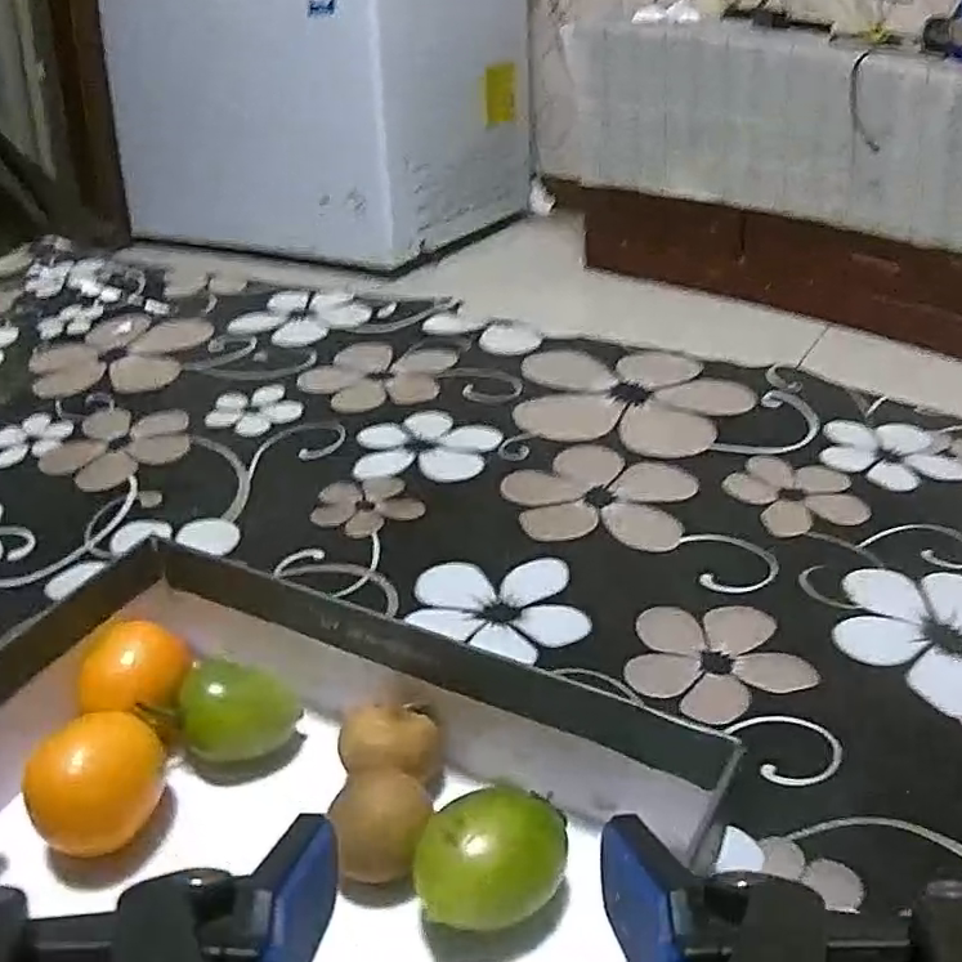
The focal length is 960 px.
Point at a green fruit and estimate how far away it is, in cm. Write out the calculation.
Location: (492, 855)
Opposite edges: (470, 930), (511, 786)
Apparent size = √((511 − 470)² + (930 − 786)²) = 150 px
Actual size ≈ 3.2 cm
Distance from the camera = focal length × actual size / apparent size = 960 × 3.2 / 150 = 20.5 cm
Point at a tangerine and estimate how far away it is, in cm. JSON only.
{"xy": [99, 774], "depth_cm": 21.3}
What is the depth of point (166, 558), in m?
0.27
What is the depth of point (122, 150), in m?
2.00
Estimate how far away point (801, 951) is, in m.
0.08
